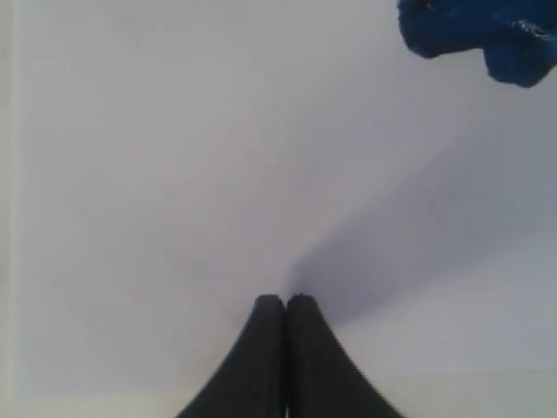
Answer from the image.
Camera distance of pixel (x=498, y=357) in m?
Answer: 0.152 m
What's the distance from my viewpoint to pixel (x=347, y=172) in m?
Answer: 0.126 m
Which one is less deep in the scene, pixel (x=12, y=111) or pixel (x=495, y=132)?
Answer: Pixel (x=12, y=111)
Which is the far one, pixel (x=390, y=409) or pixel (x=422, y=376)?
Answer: Pixel (x=422, y=376)
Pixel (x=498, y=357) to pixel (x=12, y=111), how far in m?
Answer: 0.136 m
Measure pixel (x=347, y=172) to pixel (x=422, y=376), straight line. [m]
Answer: 0.061 m
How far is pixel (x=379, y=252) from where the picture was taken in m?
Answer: 0.134 m
